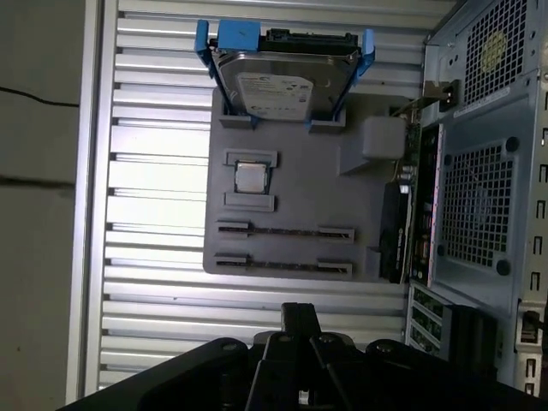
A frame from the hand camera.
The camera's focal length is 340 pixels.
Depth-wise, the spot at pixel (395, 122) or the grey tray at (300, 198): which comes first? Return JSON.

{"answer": "spot at pixel (395, 122)"}

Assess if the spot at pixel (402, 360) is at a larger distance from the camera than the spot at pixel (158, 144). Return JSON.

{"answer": false}

